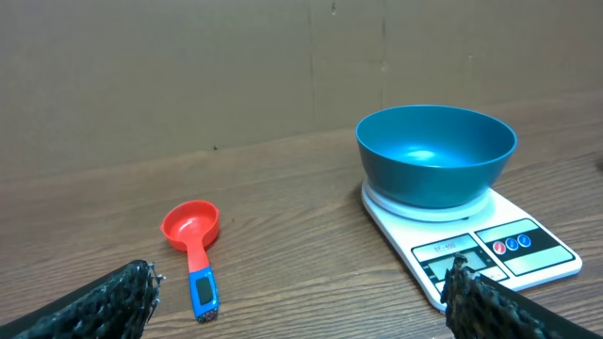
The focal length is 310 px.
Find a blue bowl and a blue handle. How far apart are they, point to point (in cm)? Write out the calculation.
Blue bowl: at (436, 149), depth ~ 41.1 cm
Blue handle: at (203, 290), depth ~ 28.4 cm
Offset across the image ~ 30.7 cm
Depth offset = 41.1 - 28.4 = 12.7 cm
Total distance = sqrt(offset across the image**2 + depth offset**2) = sqrt(30.7**2 + 12.7**2) = 33.2 cm
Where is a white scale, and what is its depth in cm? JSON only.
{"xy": [513, 250], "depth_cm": 29.0}
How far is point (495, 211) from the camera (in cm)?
33.3
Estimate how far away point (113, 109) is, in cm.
53.4
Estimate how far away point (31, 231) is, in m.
0.41
